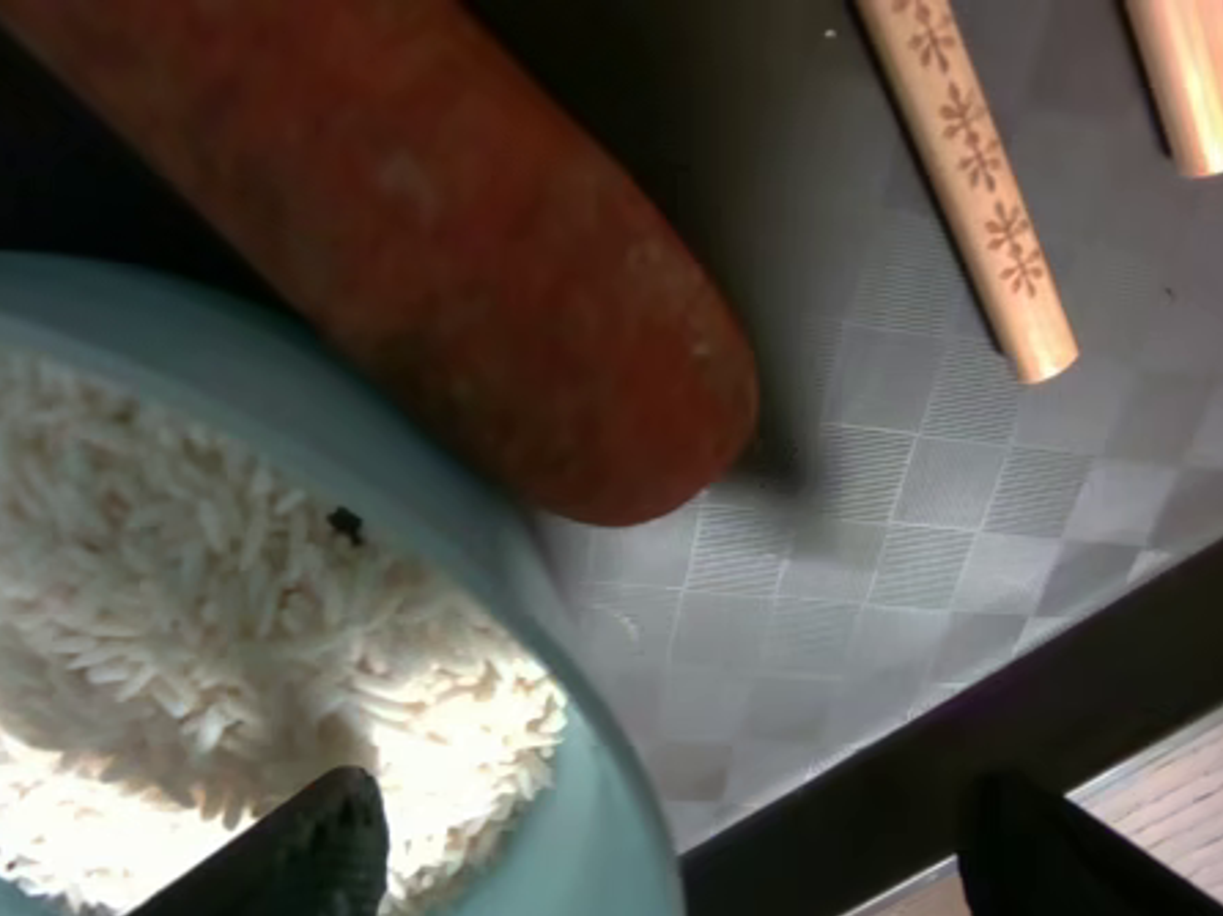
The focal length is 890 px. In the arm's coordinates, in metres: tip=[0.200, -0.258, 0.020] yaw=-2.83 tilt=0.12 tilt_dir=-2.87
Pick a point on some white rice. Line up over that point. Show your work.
White rice: pixel (108, 643)
Where the gripper would land: (664, 811)
Offset right in the image ~ -0.058 m
Offset up in the image ~ 0.016 m
Image right, in the arm's axes = (cos(yaw), sin(yaw)) = (cos(-2.83), sin(-2.83)) = (-0.952, -0.307)
Image up, in the arm's axes = (-sin(yaw), cos(yaw)) = (0.307, -0.952)
Move = offset right * image right + offset up * image up = -0.058 * (-0.952, -0.307) + 0.016 * (0.307, -0.952) = (0.060, 0.003) m
Goal = tip + move = (0.200, -0.258) + (0.060, 0.003) = (0.260, -0.255) m
Distance to move = sqrt(0.060**2 + 0.003**2) = 0.060 m
Lined up already (within 0.02 m)? 0.060 >= 0.02, so no
